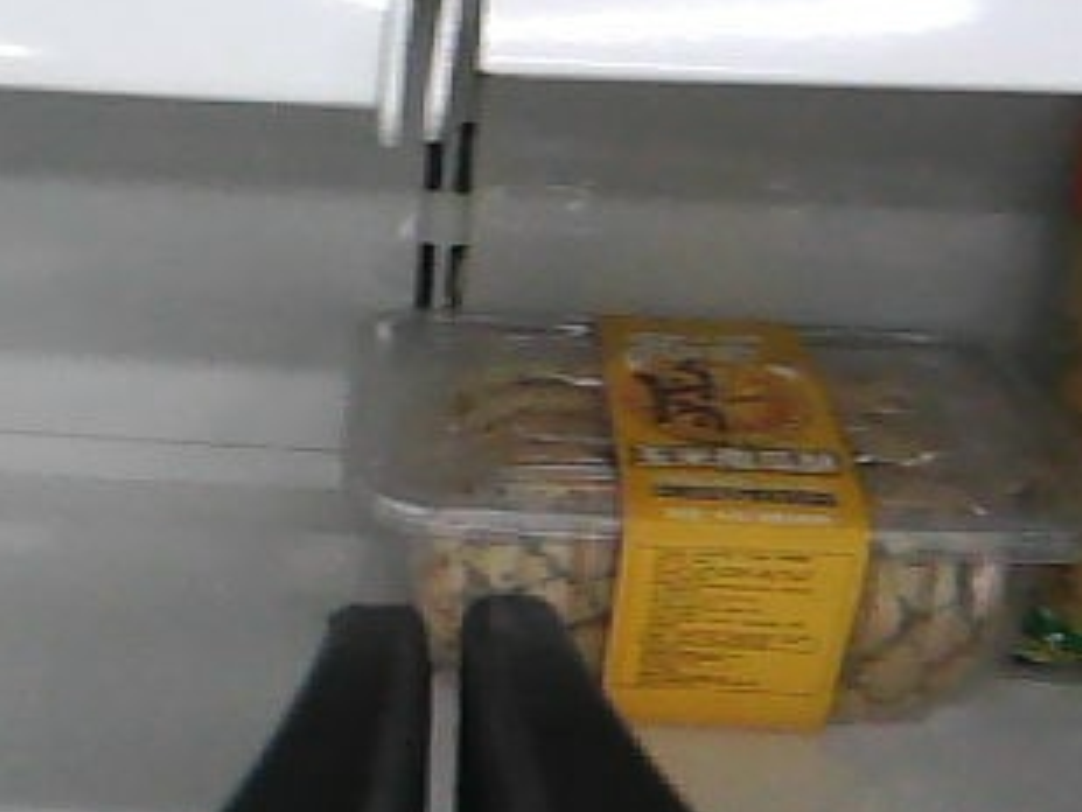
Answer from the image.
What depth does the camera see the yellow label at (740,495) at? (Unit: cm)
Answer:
Depth: 52.0 cm.
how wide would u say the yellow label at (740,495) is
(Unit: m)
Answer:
About 0.072 m across.
